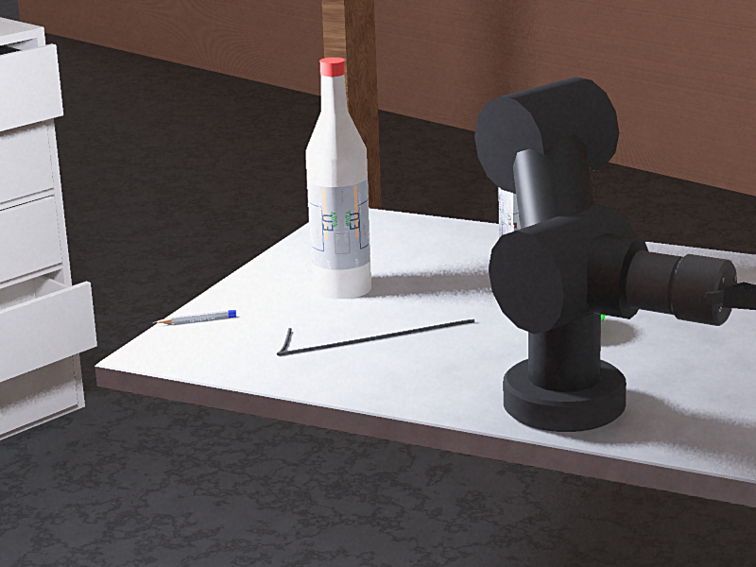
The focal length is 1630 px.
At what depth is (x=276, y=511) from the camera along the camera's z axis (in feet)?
9.324

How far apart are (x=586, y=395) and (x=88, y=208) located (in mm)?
2942

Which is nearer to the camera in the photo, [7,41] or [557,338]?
[557,338]

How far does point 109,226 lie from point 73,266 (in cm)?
29.7

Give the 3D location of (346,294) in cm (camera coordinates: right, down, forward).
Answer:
(-4.0, 1.4, 207.2)

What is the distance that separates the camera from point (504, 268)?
154.6 centimetres

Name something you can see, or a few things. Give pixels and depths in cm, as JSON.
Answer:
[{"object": "bottle", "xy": [337, 195], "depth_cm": 202.4}]

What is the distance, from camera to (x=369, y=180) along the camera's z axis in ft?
11.316

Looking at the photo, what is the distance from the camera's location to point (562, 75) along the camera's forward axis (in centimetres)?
471.4

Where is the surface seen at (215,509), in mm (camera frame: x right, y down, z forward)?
(-284, 397, 2855)

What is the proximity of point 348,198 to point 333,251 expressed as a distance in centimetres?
7.2

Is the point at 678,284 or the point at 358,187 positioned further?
the point at 358,187

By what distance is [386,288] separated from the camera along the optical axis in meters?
2.103

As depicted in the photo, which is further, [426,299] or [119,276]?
[119,276]

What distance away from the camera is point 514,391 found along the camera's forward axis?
5.650 ft

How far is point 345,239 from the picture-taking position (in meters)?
2.046

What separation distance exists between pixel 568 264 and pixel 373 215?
2.957ft

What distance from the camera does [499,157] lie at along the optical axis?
1.657 meters
